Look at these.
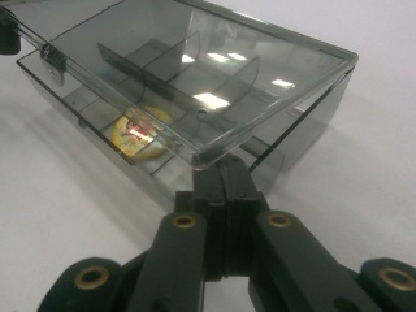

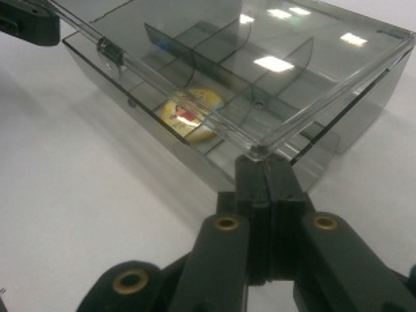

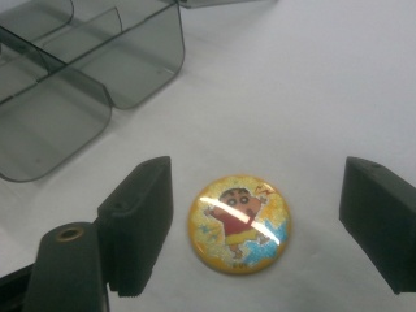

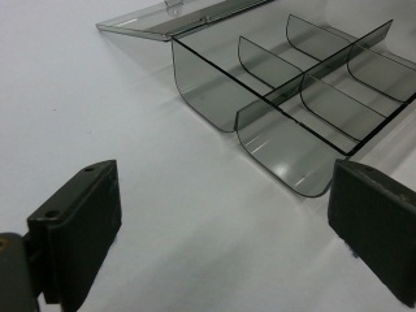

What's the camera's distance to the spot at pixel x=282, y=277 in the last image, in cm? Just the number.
12.7

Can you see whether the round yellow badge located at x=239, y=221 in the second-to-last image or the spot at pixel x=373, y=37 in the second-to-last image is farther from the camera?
spot at pixel x=373, y=37 in the second-to-last image

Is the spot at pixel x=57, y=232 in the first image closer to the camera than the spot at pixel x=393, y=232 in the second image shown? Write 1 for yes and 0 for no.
0

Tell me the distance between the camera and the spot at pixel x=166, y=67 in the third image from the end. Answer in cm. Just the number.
22.3

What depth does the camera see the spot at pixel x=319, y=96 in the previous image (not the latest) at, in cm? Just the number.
17.0

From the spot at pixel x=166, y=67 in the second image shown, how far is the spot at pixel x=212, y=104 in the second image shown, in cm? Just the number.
5.1

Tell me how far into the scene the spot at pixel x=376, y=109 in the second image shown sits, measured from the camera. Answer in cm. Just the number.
16.4

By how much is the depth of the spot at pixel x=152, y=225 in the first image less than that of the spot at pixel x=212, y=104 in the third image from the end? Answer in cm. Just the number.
4.4

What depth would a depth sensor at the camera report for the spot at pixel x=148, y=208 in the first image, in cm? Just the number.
16.4

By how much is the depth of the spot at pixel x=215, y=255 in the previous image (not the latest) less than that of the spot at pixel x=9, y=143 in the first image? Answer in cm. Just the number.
8.8

